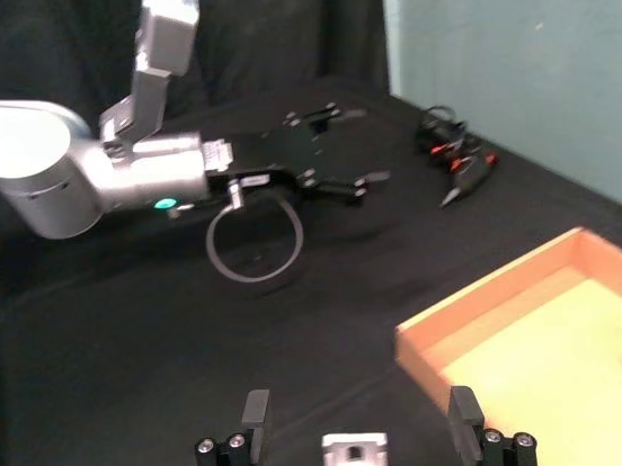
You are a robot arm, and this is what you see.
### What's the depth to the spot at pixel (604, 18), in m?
Approximately 0.662 meters

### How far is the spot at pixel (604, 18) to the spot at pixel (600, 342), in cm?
Approximately 57.2 centimeters

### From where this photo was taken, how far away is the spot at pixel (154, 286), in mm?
Approximately 426 millimeters

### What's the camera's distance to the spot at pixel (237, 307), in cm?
Approximately 39.6 centimeters

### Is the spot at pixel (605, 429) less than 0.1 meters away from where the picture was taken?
No

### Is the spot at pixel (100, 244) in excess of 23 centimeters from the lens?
Yes

